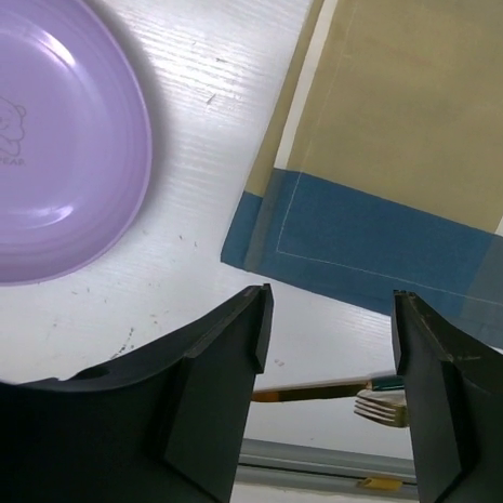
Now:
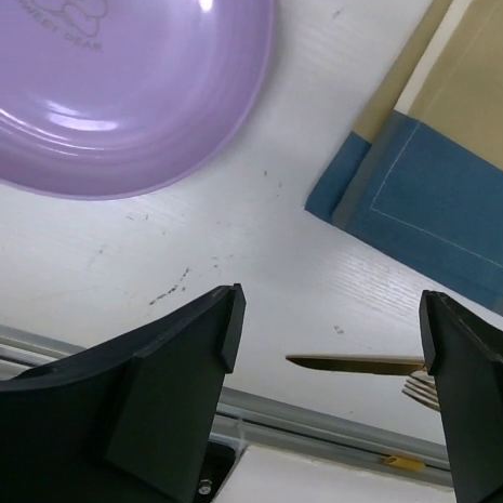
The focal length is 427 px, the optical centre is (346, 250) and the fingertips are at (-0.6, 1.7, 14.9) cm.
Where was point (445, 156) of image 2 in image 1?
[331, 196]
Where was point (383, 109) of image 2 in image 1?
[266, 169]
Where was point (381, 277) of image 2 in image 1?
[304, 309]
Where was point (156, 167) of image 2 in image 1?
[84, 247]
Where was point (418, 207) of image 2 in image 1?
[318, 243]
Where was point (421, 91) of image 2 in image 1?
[293, 149]
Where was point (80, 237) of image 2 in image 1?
[35, 315]
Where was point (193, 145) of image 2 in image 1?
[110, 224]
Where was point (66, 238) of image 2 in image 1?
[23, 318]
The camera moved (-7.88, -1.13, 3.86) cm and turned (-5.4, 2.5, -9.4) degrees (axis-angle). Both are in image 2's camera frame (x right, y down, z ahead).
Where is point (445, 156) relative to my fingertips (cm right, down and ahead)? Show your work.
Same point in image 1: (331, 196)
Lens distortion: small
Without the rotation = (331, 196) rotated by (5.4, -2.5, 9.4) degrees = (325, 151)
Shift in x = 325 - 445 = -120 px
Pixels from centre = 325 - 346 = -21 px
Depth = (focal length × move right - pixels from centre × move ahead) / shift = (427 × (-7.88) - (-21) × 3.86) / (-120) = (-3364.76 - (-81.06)) / (-120) = -3283.7 / (-120) = 27.4 cm
Right of the camera = (x - centre x) × depth / focal length = (445 - 346) × 27.4 / 427 = 6.4 cm
Down from the camera = (y - centre y) × depth / focal length = (156 - 250) × 27.4 / 427 = -6.0 cm
Offset = (right, down, depth) - fingertips = (6.4, -6.0, 27.4) - (-0.6, 1.7, 14.9) = (7.0, -7.7, 12.5) cm
Would the fingertips close on that exact spot? no
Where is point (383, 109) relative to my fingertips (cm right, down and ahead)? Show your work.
Same point in image 1: (266, 169)
Lens distortion: small
Without the rotation = (266, 169) rotated by (5.4, -2.5, 9.4) degrees = (263, 112)
Shift in x = 263 - 383 = -120 px
Pixels from centre = 263 - 346 = -83 px
Depth = (focal length × move right - pixels from centre × move ahead) / shift = (427 × (-7.88) - (-83) × 3.86) / (-120) = (-3364.76 - (-320.38)) / (-120) = -3044.38 / (-120) = 25.4 cm
Right of the camera = (x - centre x) × depth / focal length = (383 - 346) × 25.4 / 427 = 2.2 cm
Down from the camera = (y - centre y) × depth / focal length = (109 - 250) × 25.4 / 427 = -8.4 cm
Offset = (right, down, depth) - fingertips = (2.2, -8.4, 25.4) - (-0.6, 1.7, 14.9) = (2.8, -10.1, 10.5) cm
Would the fingertips close on that exact spot? no
